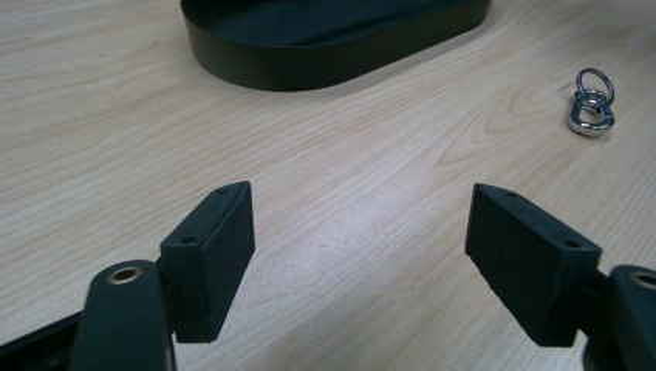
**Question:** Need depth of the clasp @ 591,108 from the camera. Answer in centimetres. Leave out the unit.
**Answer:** 21.9

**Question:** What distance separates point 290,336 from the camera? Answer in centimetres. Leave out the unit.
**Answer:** 12.4

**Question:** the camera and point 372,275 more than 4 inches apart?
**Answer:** yep

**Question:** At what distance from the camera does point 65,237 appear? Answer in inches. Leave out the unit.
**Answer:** 5.8

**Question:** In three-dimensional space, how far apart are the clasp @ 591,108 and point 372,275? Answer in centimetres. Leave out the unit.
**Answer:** 19.5

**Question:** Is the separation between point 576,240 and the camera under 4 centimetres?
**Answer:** nope

